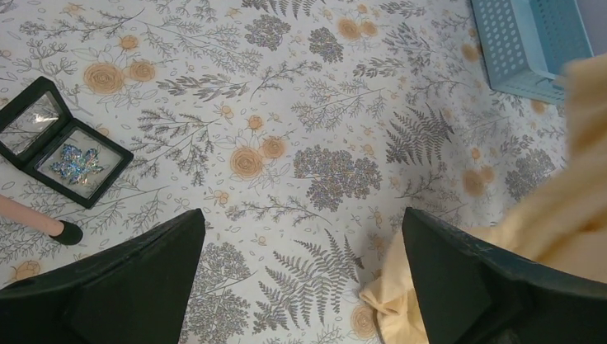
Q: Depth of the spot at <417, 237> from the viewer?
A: It's 12.9cm away.
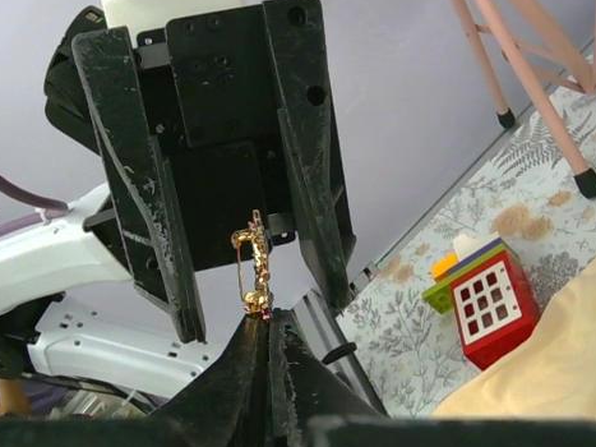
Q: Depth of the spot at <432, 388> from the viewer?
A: It's 52.4cm away.
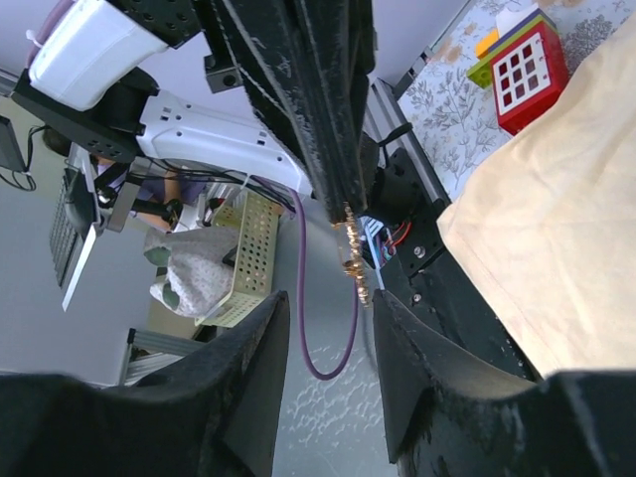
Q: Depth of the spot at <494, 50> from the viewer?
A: It's 47.2cm away.
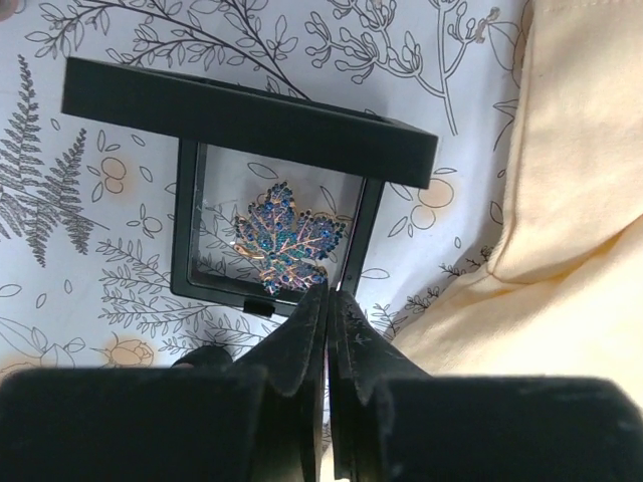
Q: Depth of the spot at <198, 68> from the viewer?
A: It's 14.3cm away.
